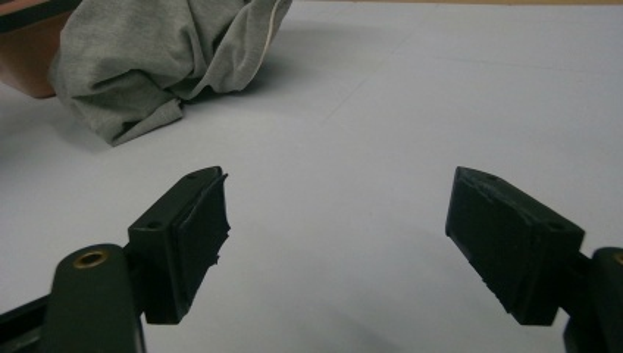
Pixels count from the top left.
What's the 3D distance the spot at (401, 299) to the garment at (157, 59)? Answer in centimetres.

24.5 centimetres

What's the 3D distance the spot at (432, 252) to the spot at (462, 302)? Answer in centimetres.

2.6 centimetres

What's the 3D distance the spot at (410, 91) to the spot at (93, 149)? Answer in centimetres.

27.2 centimetres

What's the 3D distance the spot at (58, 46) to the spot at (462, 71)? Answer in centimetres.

41.9 centimetres

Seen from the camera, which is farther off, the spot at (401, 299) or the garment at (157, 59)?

the garment at (157, 59)

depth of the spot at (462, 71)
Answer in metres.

0.273 metres

